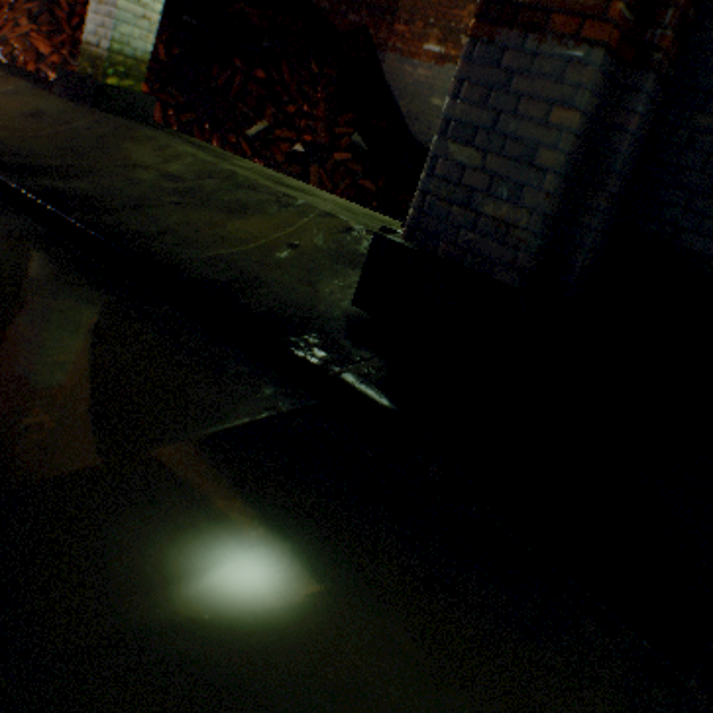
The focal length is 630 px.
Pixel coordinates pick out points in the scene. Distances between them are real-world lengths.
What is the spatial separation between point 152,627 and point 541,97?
7.87ft

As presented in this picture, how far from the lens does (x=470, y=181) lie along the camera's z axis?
9.30ft

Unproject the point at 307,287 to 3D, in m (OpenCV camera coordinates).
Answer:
(-0.24, -0.38, 3.27)

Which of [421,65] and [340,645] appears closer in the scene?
[340,645]

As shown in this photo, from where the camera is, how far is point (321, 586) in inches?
62.6

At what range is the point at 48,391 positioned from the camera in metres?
2.02

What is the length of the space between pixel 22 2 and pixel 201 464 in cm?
871

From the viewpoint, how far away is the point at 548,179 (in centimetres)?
262

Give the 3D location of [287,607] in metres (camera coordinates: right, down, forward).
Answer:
(-0.14, 0.54, 1.50)

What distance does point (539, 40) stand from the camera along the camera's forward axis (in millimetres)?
2555

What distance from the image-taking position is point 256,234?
3749 mm

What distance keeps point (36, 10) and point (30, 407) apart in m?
8.06

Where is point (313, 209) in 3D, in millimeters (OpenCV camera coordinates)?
(-268, -966, 3978)

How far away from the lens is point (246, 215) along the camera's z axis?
3.95 metres

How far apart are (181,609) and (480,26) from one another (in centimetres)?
259

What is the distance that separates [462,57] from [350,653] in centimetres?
248

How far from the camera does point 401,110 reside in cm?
934

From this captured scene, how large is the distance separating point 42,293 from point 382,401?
1.49 meters

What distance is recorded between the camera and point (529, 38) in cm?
258
